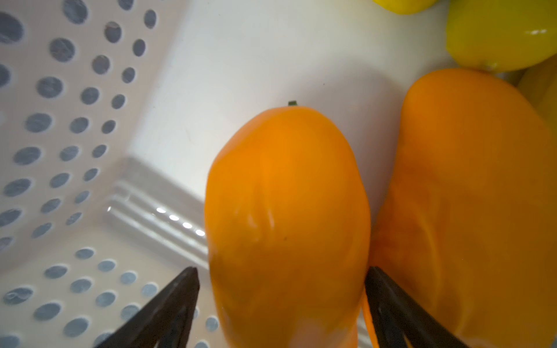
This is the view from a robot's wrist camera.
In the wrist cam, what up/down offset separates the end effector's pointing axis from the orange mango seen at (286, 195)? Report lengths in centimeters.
up 4.8cm
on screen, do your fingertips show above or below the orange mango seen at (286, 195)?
below
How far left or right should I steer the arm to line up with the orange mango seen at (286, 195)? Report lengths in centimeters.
right 0.2cm
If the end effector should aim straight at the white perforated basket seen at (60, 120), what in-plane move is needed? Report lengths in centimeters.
left 9.5cm, up 6.8cm
